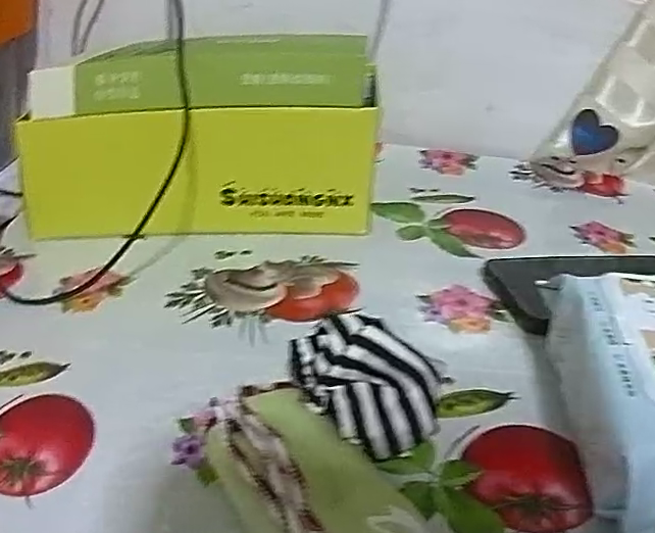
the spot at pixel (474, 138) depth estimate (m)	0.608
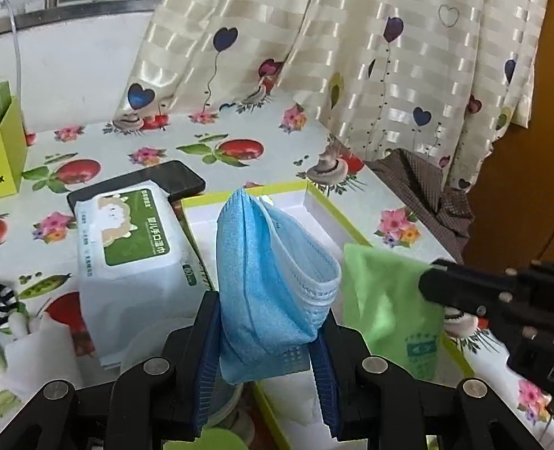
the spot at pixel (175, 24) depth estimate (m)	0.452
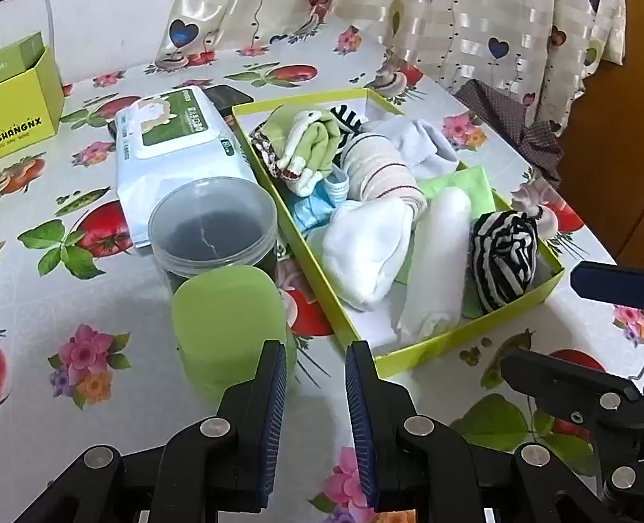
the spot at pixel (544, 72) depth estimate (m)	0.729
